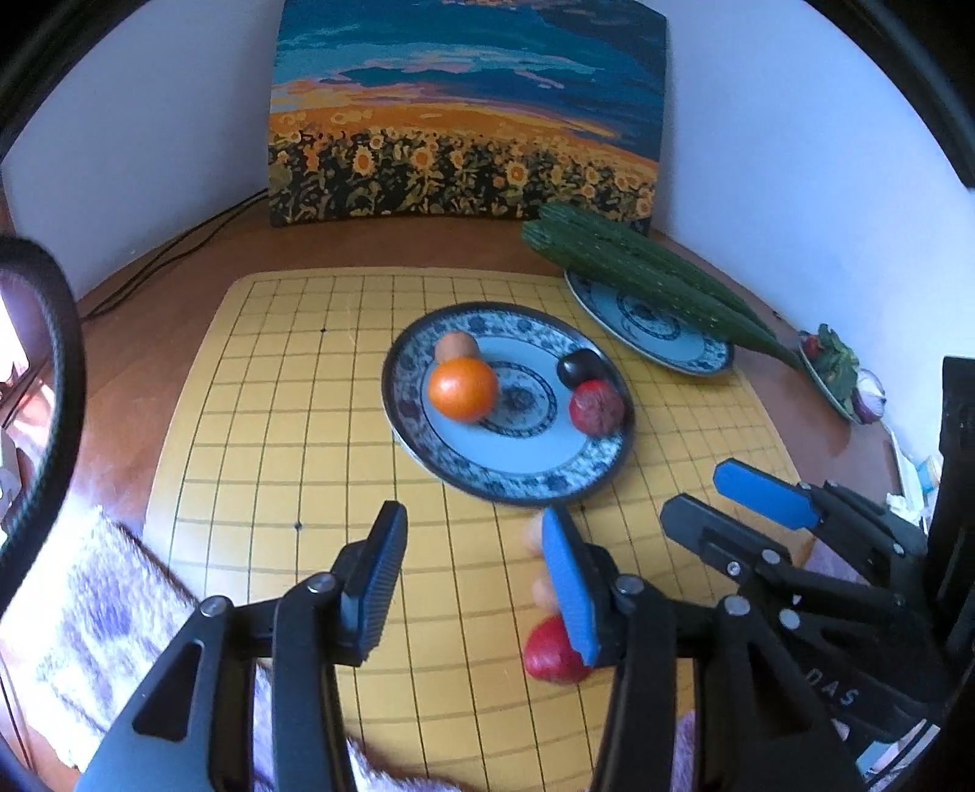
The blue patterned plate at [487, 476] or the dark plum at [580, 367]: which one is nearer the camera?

It looks like the blue patterned plate is nearer.

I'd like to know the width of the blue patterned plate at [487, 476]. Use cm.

Maybe 14.7 cm.

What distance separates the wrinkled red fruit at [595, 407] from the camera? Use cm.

Estimated at 19.0 cm.

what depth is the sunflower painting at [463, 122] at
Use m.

Estimated at 0.311 m.

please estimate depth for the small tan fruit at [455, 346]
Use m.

0.203 m or so.

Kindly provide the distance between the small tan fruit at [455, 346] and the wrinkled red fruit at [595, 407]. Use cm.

Approximately 8.3 cm.

